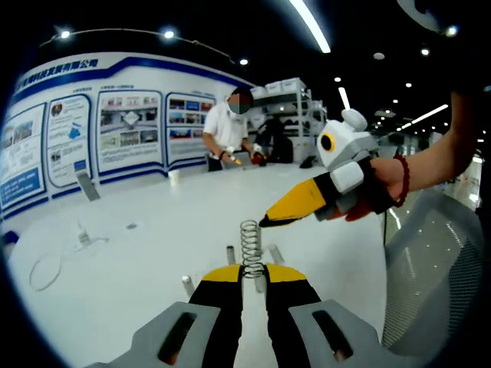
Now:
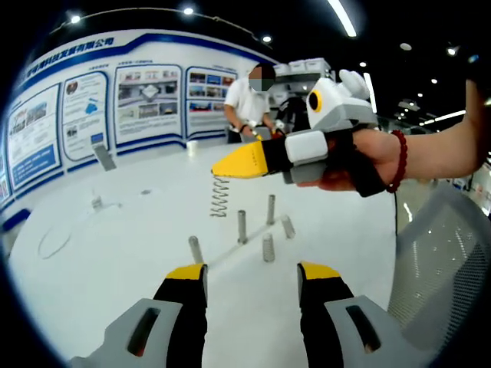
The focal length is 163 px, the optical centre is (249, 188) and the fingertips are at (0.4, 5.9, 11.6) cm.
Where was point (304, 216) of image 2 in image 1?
[291, 244]
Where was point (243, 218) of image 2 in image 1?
[232, 254]
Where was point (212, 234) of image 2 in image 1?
[203, 270]
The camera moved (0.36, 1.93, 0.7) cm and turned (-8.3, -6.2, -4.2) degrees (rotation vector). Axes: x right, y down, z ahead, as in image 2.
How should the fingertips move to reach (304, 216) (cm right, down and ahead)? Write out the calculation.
In image 1: (291, 244)
Lens distortion: small
Corrected for the turn = (291, 244) rotated by (8.3, 6.2, 4.2) degrees = (305, 224)
Disparity in y = 224 - 216 = 8 px, too small to triangulate
Depth ≈ 32.5 cm
Right of the camera ≈ 11.5 cm
Down from the camera ≈ 6.0 cm
From the fingertips = (right, down, depth) - fingertips = (11.5, 6.0, 32.5) - (0.4, 5.9, 11.6) = (11.1, 0.1, 20.9) cm
Between the fingers? no
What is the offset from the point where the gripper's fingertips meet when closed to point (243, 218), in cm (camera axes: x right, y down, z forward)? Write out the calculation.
In image 1: (232, 254)
Lens distortion: small
Corrected for the turn = (232, 254) rotated by (8.3, 6.2, 4.2) degrees = (246, 227)
Disparity in y = 227 - 218 = 9 px, too small to triangulate
Depth ≈ 23.4 cm
Right of the camera ≈ -0.9 cm
Down from the camera ≈ 4.5 cm
From the fingertips = (right, down, depth) - fingertips = (-0.9, 4.5, 23.4) - (0.4, 5.9, 11.6) = (-1.3, -1.4, 11.8) cm
Between the fingers? no
